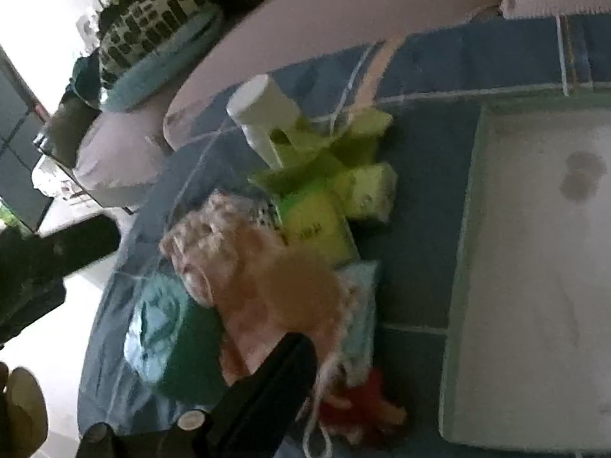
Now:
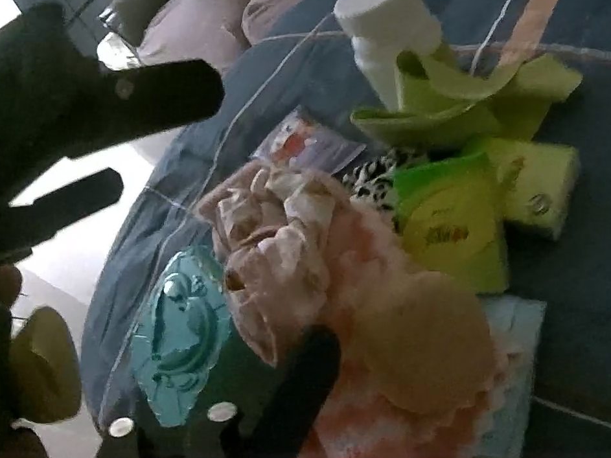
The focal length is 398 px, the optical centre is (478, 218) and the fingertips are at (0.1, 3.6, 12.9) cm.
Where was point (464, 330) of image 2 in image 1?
[315, 273]
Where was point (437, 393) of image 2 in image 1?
[305, 313]
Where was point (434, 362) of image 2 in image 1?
[302, 295]
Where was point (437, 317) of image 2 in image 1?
[297, 266]
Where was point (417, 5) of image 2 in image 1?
[278, 97]
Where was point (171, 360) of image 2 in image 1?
[153, 337]
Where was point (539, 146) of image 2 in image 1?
[365, 168]
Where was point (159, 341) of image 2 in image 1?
[144, 332]
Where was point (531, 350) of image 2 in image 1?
[369, 288]
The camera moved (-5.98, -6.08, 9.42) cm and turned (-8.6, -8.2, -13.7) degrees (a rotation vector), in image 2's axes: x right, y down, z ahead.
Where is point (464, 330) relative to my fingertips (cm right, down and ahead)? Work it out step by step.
Same point in image 1: (315, 273)
Lens distortion: small
Corrected for the turn = (315, 273) rotated by (8.6, 8.2, 13.7) degrees = (377, 181)
Shift in y = 181 - 330 = -149 px
Pixels from centre = 181 - 218 = -37 px
Depth = (focal length · move down - pixels from centre · move ahead) / shift = (398 · (-6.08) - (-37) · 9.42) / (-149) = (-2419.84 - (-348.54)) / (-149) = -2071.3 / (-149) = 13.9 cm
Right of the camera ≈ -0.5 cm
Down from the camera ≈ 4.1 cm
Offset = (right, down, depth) - fingertips = (-0.5, 4.1, 13.9) - (0.1, 3.6, 12.9) = (-0.6, 0.5, 1.0) cm
Between the fingers? maybe
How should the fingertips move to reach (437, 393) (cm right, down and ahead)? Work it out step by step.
Same point in image 1: (305, 313)
Lens distortion: significant, but it mostly cancels in the depth
Corrected for the turn = (305, 313) rotated by (8.6, 8.2, 13.7) degrees = (362, 215)
Shift in y = 215 - 393 = -178 px
Pixels from centre = 215 - 218 = -3 px
Depth = (focal length · move down - pixels from centre · move ahead) / shift = (398 · (-6.08) - (-3) · 9.42) / (-178) = (-2419.84 - (-28.26)) / (-178) = -2391.58 / (-178) = 13.4 cm
Right of the camera ≈ -1.5 cm
Down from the camera ≈ 6.4 cm
Offset = (right, down, depth) - fingertips = (-1.5, 6.4, 13.4) - (0.1, 3.6, 12.9) = (-1.6, 2.8, 0.5) cm
Between the fingers? no
